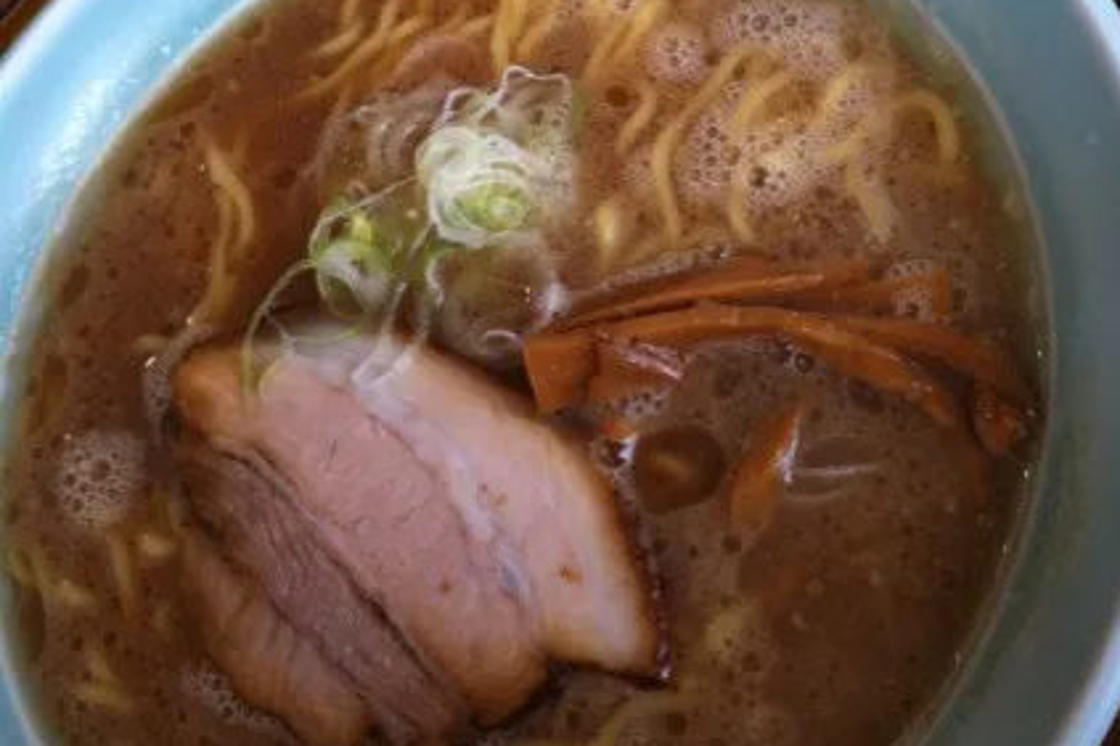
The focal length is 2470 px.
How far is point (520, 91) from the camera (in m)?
0.459
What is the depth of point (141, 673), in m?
0.438
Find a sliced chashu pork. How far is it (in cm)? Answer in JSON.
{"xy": [417, 517], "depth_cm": 43.5}
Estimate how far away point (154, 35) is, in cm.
45.2
